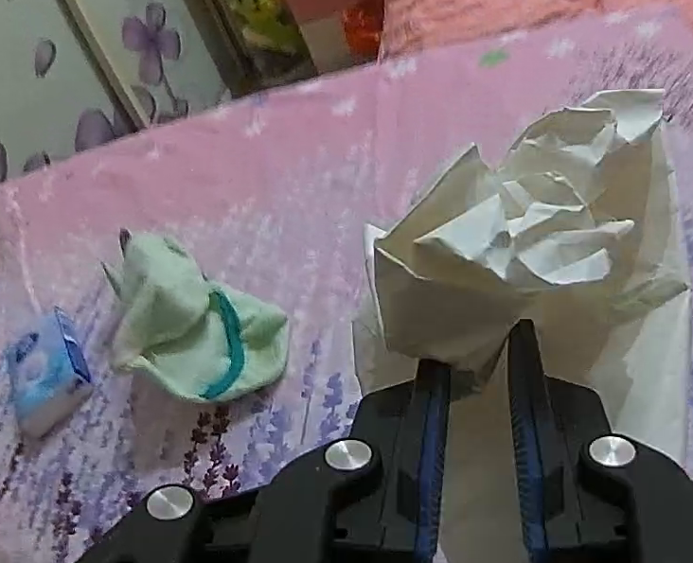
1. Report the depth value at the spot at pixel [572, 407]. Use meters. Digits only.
0.086
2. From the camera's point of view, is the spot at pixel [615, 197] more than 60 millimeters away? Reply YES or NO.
YES.
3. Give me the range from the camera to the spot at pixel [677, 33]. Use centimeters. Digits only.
30.7
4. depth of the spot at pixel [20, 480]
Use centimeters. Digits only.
27.4
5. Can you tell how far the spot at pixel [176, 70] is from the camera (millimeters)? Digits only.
1953
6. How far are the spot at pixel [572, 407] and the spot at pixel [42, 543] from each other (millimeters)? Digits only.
269
